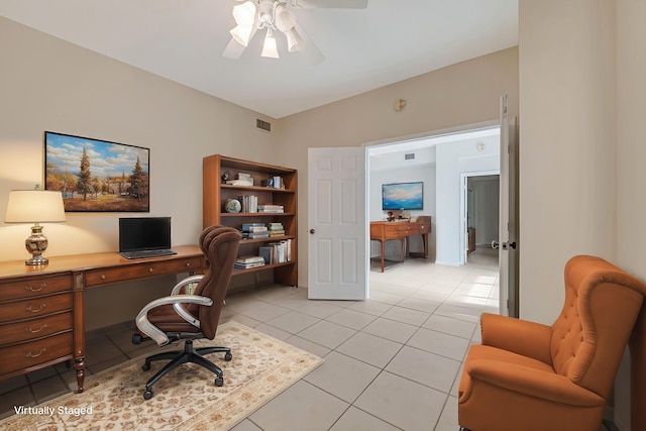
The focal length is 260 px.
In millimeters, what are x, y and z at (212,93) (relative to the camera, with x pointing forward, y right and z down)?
(3436, -1457, -1610)

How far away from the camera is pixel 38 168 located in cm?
224

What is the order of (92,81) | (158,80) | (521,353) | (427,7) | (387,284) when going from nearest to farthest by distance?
(521,353)
(427,7)
(92,81)
(158,80)
(387,284)

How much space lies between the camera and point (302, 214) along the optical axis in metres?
4.11

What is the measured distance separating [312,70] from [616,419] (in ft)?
11.7

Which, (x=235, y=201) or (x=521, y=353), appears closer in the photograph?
(x=521, y=353)

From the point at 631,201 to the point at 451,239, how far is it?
4.94 metres

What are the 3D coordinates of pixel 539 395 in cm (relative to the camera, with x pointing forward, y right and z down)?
(101, 84, 70)

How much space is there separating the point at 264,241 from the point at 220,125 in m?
1.77

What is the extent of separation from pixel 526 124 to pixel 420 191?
16.8 feet

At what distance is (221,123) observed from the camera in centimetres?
359

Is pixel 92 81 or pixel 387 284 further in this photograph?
pixel 387 284

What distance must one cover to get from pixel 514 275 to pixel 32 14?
463 centimetres

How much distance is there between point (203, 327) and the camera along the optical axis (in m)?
1.75

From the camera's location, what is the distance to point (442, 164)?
6.05 metres

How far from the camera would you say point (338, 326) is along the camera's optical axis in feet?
8.99

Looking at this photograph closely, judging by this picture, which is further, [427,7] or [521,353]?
[427,7]

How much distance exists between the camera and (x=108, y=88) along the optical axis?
8.57 feet

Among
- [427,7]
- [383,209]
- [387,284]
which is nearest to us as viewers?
[427,7]

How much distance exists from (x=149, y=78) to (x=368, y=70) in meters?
2.45

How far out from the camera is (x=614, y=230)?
4.65 ft

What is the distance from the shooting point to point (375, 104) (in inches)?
137

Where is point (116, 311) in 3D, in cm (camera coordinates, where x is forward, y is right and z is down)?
(265, -210, 98)
